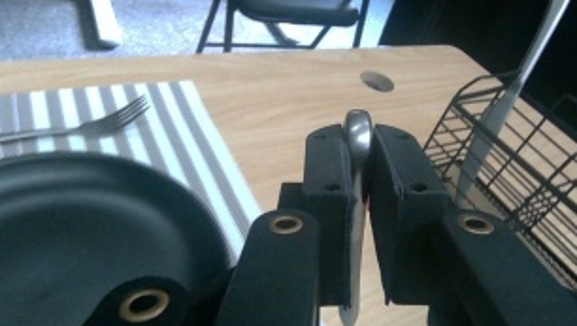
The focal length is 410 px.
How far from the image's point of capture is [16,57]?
1361 mm

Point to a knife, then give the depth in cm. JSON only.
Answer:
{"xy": [357, 132], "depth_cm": 10.1}

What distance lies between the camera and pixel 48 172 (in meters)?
0.302

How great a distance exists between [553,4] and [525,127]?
0.266 meters

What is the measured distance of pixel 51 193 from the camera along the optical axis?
30.1 centimetres

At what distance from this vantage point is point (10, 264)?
26.9cm

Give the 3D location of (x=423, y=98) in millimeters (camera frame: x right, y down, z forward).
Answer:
(186, -89, 549)

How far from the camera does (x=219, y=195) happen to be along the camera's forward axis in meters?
0.355

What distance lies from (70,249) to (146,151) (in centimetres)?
11.3

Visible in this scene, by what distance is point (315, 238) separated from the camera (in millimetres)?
67

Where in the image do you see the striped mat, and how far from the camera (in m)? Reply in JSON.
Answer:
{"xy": [193, 132], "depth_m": 0.403}

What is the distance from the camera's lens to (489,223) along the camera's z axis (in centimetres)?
7.0

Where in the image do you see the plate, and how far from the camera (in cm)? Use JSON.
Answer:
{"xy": [40, 242], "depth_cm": 28.2}

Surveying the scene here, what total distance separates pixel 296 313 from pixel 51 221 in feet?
0.951

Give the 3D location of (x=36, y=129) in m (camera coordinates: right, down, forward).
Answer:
(-0.214, -0.030, 0.364)

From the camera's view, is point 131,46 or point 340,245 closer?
point 340,245

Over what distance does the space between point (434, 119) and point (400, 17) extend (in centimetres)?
123.8

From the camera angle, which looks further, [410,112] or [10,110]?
[410,112]

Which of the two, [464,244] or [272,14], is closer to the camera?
[464,244]

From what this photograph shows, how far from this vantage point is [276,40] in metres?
1.782
